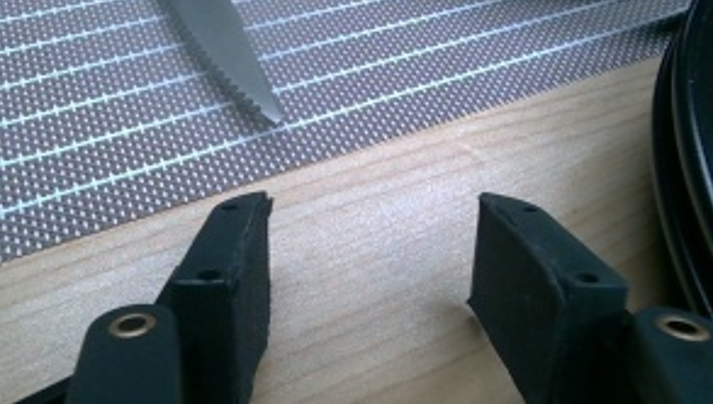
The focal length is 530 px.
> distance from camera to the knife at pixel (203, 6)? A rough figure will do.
It's roughly 14 cm from the lens.
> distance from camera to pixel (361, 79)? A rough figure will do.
It's roughly 14 cm from the lens.
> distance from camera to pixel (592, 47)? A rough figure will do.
It's roughly 16 cm from the lens.
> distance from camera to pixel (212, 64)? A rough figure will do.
It's roughly 14 cm from the lens.
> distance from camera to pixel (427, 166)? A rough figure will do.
It's roughly 13 cm from the lens.
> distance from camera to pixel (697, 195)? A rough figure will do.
It's roughly 9 cm from the lens.
